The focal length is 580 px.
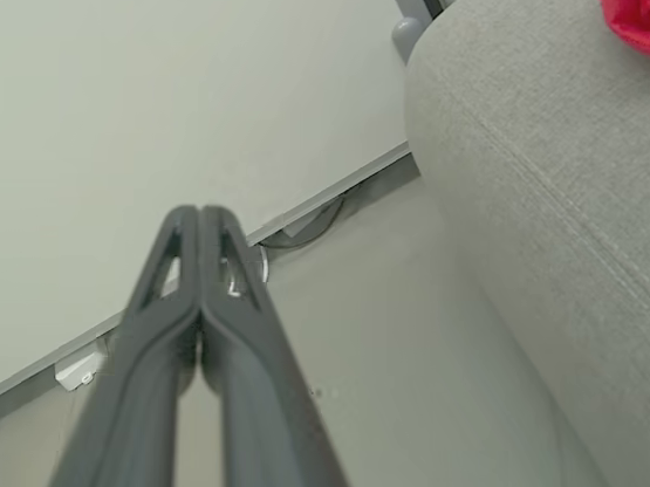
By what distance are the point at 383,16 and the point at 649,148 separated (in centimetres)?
52.7

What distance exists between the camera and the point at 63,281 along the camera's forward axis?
83.9cm

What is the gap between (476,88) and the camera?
391mm

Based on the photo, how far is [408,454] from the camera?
627mm

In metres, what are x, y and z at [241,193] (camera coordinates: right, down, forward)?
(-0.121, -0.072, 0.829)

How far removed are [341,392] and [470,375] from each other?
0.489 ft

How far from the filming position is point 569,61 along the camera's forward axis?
33.9 centimetres

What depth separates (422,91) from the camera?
1.528 feet

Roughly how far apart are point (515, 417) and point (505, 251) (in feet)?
1.004

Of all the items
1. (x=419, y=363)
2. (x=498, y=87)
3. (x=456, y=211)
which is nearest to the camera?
(x=498, y=87)

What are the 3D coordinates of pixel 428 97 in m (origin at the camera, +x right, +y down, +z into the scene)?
(0.076, -0.111, 0.450)

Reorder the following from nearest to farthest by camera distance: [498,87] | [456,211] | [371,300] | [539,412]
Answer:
[498,87] → [456,211] → [539,412] → [371,300]

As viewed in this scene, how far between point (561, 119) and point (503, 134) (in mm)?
38

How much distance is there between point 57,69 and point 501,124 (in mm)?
549

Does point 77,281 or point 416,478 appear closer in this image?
point 416,478

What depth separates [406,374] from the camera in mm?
693

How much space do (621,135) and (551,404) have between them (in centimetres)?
38.0

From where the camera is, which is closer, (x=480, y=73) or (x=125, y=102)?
(x=480, y=73)

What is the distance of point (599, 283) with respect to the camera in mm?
277

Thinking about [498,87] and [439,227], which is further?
[439,227]

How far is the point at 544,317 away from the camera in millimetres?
330

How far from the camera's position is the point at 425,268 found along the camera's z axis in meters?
0.787

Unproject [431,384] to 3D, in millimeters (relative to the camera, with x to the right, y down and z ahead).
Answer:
(111, 152, 673)
